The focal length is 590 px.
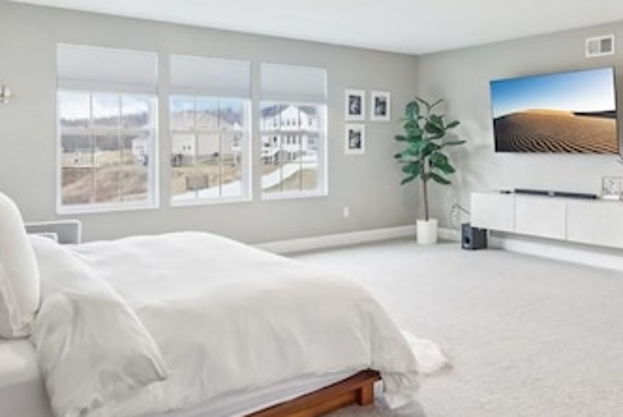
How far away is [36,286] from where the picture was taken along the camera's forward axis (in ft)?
7.83

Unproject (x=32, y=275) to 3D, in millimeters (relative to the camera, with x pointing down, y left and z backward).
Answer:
(241, 1047, -2376)

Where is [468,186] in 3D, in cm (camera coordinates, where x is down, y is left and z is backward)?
(-28, -198, -735)

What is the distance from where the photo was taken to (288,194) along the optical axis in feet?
22.8

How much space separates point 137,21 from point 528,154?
4.38m

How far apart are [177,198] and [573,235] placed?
4.01 metres

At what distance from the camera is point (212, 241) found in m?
3.80

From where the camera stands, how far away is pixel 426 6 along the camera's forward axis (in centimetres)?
501

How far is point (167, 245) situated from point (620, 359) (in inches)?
109

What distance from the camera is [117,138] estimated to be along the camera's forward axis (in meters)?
5.80

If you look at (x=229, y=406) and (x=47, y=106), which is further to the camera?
(x=47, y=106)

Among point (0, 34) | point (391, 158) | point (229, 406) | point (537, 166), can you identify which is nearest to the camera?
point (229, 406)

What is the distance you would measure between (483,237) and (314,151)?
2.26m

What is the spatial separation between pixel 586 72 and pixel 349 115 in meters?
2.80

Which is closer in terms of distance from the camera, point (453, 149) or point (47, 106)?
point (47, 106)

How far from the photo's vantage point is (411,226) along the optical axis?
314 inches

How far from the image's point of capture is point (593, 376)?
10.7 feet

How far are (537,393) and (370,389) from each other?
2.85 feet

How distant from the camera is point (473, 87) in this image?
710 cm

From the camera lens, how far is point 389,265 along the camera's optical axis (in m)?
6.11

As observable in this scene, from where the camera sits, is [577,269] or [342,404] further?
[577,269]

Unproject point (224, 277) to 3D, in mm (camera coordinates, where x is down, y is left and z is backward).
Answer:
(319, 411, -2948)

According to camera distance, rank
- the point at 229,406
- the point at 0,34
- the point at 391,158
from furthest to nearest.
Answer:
1. the point at 391,158
2. the point at 0,34
3. the point at 229,406
